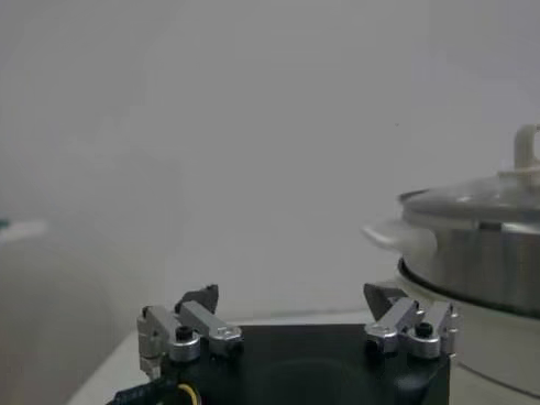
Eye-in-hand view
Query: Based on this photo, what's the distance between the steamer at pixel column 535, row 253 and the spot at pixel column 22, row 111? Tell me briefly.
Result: About 29.1 inches apart.
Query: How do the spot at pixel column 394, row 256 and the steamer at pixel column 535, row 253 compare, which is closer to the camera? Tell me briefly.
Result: I'd say the steamer at pixel column 535, row 253.
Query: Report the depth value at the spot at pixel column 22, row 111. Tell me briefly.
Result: I'd say 24.5 inches.
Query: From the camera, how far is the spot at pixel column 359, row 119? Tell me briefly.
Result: 24.5 inches, roughly.
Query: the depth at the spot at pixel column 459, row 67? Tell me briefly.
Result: About 24.2 inches.
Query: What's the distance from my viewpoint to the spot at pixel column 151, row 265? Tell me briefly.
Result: Roughly 25.3 inches from the viewpoint.
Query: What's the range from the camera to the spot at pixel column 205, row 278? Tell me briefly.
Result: Roughly 25.4 inches from the viewpoint.
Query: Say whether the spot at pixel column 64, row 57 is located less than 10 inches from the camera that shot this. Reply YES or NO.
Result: NO
